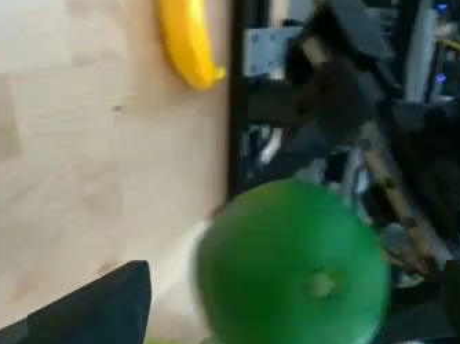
Question: How far forward must the end effector still travel before its fingertips draw level with the large green fruit?
Answer: Around 13 mm

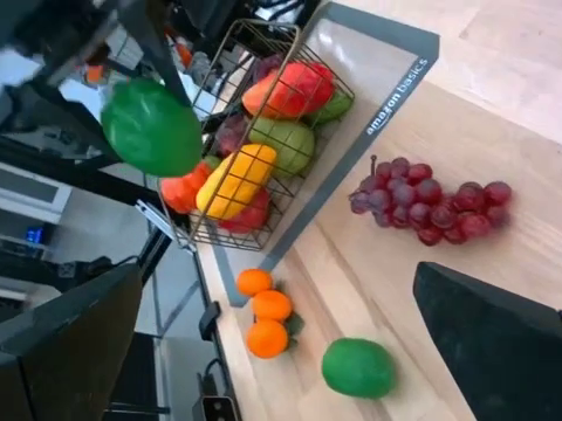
Question: How far forward must the end effector still travel before its fingertips draw level with the green fruit at pixel (357, 361)?
Answer: Around 145 mm

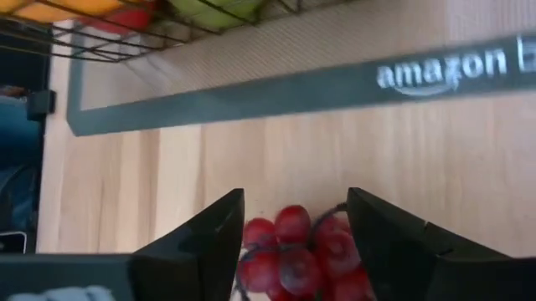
Question: How far forward must the end effector still travel before its fingertips draw level with the fruit at pixel (293, 220)?
Answer: Around 11 mm

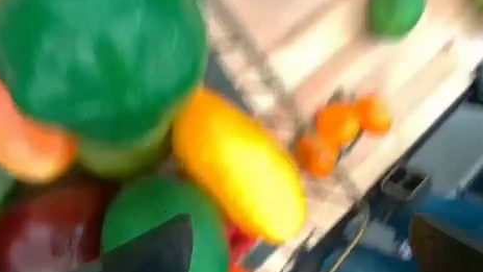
Question: How far forward must the end effector still travel before its fingertips draw level with the large green fruit at pixel (397, 0)?
Answer: Around 256 mm

